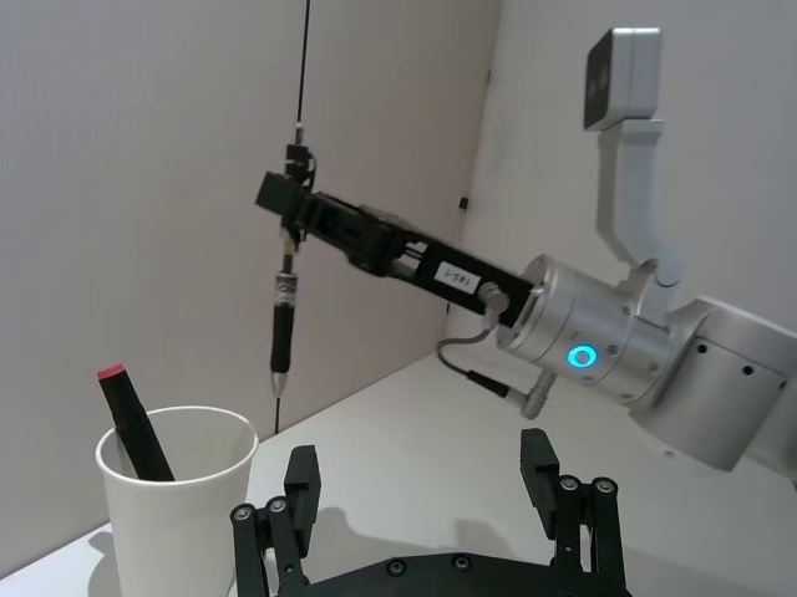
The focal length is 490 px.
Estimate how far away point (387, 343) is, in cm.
69.5
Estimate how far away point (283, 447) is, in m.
0.490
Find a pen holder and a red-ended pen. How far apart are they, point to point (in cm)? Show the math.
Pen holder: pixel (172, 531), depth ≈ 26.1 cm
Red-ended pen: pixel (131, 422), depth ≈ 28.8 cm
Gap across the image ≈ 6.4 cm
Depth gap = 28.8 − 26.1 = 2.7 cm
Distance = √(gap across the image² + depth gap²) = √(6.4² + 2.7²) = 6.9 cm
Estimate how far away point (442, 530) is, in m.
0.421
